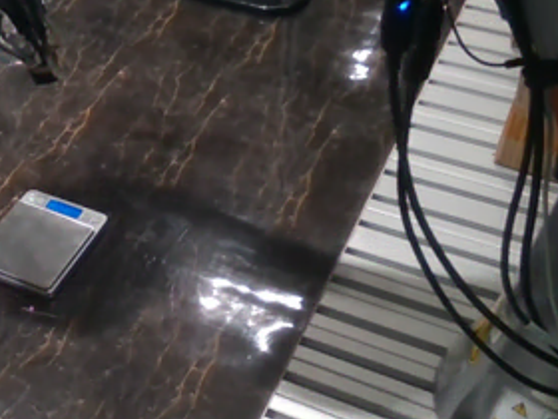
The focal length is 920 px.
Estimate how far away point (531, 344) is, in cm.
69.1
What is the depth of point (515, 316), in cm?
70.1
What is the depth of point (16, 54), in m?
0.80
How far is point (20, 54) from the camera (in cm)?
78.9
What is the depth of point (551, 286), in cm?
68.1
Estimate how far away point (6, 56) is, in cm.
79.8
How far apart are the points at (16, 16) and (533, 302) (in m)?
0.48
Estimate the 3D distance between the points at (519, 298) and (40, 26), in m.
0.47
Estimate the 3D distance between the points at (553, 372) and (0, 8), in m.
0.52
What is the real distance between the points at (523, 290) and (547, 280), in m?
0.02
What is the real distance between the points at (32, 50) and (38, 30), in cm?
2.4
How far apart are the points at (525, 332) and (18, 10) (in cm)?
48.5
